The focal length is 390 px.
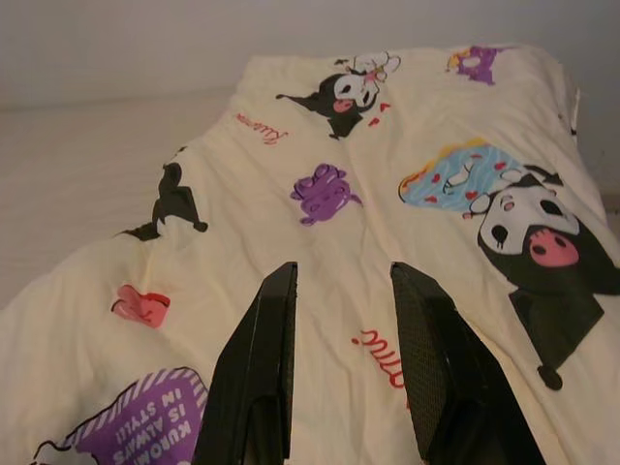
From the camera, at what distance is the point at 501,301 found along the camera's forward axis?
0.339 metres

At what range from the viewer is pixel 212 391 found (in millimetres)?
68

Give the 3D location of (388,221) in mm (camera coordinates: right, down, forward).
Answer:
(91, -8, 455)

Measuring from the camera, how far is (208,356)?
35.0 centimetres

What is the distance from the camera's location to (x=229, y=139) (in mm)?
677

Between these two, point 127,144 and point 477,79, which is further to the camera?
point 127,144

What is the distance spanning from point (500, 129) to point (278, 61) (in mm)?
514

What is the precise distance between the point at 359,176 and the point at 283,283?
1.505ft

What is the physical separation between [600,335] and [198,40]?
2.943 feet

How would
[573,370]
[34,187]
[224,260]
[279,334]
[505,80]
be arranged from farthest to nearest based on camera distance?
1. [34,187]
2. [505,80]
3. [224,260]
4. [573,370]
5. [279,334]

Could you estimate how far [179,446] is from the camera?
0.295 metres

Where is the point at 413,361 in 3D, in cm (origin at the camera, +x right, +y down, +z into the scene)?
(2.4, 3.1, 9.2)

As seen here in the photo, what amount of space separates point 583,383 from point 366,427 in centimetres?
16.0

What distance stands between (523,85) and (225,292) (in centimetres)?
52.1

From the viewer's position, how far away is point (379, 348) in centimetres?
33.9

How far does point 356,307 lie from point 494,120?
1.132ft

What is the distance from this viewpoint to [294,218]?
0.498m

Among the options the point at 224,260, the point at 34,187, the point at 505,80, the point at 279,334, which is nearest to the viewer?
the point at 279,334

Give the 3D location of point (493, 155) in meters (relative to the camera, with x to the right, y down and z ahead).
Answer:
(0.218, -0.086, 0.467)

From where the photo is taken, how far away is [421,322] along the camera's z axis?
8.5cm

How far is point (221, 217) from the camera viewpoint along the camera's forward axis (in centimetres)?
50.5

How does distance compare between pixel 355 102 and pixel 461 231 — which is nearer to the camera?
pixel 461 231
